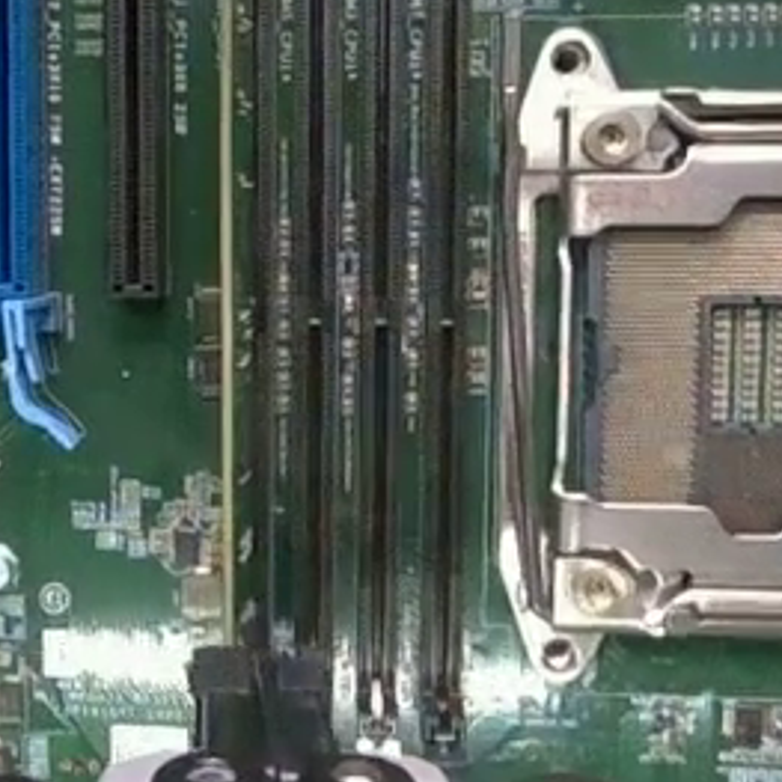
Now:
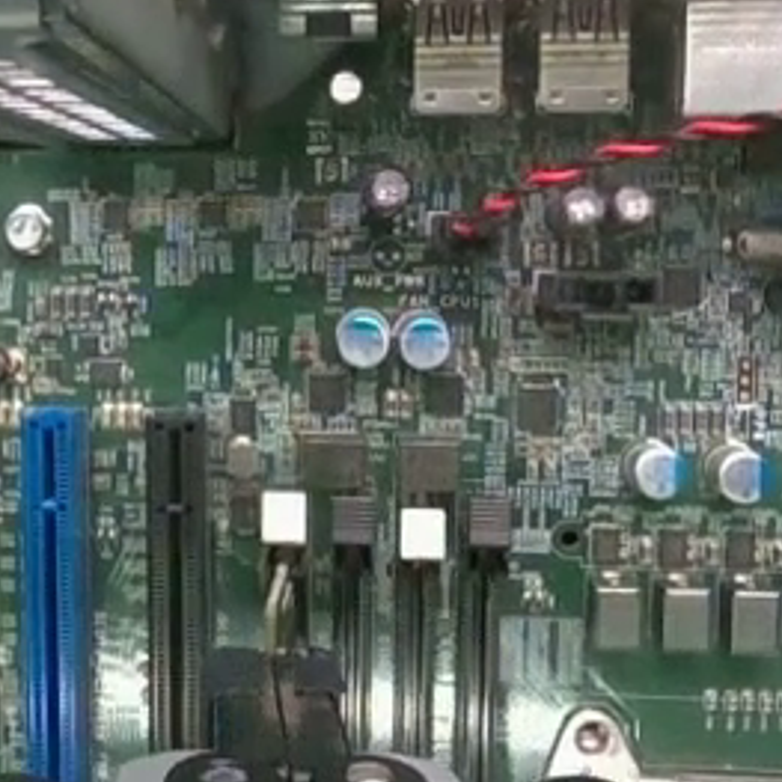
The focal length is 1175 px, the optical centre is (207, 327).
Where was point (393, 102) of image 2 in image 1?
out of view
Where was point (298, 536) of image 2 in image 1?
out of view
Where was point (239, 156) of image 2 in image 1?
out of view
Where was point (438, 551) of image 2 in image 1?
out of view
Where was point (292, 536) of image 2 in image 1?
out of view
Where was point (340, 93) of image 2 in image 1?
out of view
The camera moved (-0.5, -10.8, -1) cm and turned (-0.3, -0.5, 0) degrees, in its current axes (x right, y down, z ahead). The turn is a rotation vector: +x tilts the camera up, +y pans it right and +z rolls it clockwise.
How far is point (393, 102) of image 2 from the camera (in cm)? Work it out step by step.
In image 1: out of view, so can't triangulate
Depth ≈ 18.3 cm
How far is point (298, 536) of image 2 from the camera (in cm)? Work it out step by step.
In image 1: out of view, so can't triangulate
Depth ≈ 17.4 cm
